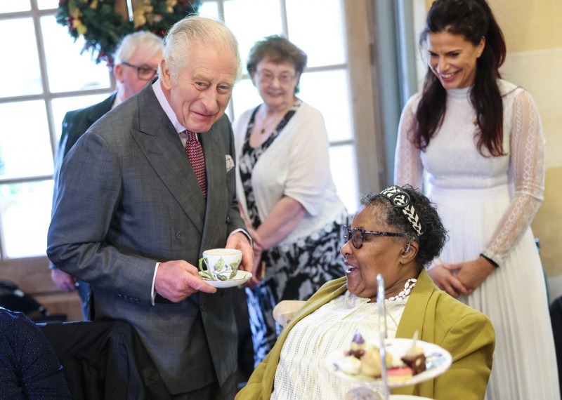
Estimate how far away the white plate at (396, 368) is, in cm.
118.8
